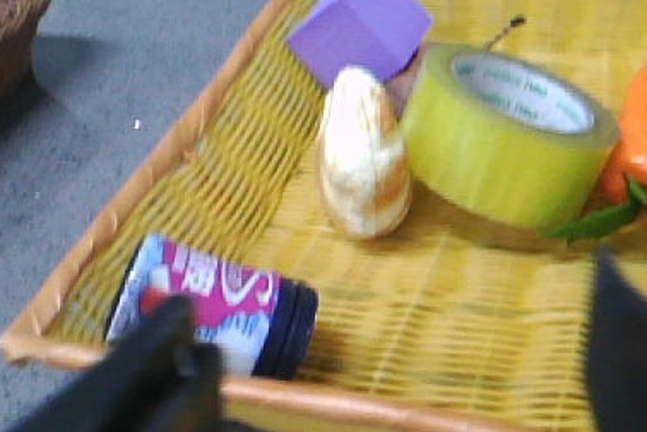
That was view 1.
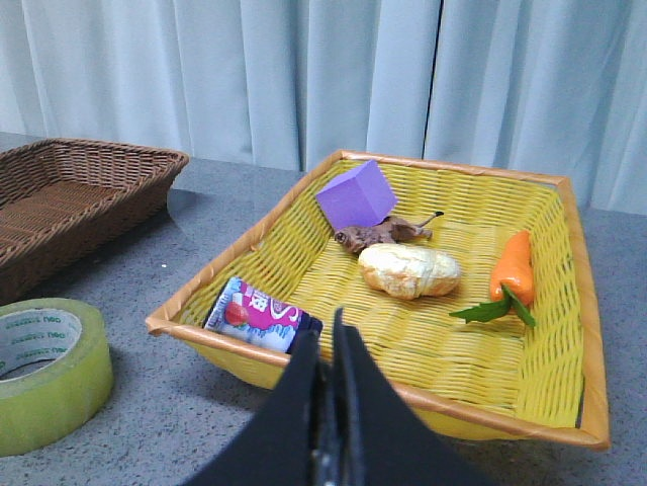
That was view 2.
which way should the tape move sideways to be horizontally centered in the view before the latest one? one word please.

left

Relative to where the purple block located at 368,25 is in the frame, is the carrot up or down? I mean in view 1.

down

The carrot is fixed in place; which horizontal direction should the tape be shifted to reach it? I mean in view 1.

right

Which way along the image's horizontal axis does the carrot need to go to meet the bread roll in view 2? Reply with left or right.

left

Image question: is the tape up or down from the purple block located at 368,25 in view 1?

down

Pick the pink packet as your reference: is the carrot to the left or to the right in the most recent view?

right

